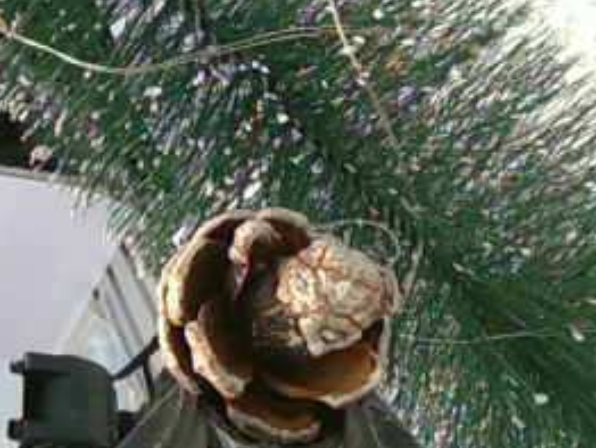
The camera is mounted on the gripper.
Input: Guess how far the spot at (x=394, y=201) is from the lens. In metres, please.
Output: ~0.19 metres
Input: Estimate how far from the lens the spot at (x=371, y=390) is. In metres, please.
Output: ~0.13 metres
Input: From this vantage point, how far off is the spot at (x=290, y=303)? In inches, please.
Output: ~5 inches
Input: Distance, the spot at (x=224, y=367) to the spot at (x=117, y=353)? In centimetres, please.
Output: ~72 centimetres
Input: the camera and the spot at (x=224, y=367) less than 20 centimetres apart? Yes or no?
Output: yes
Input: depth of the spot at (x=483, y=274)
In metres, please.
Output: ~0.20 metres
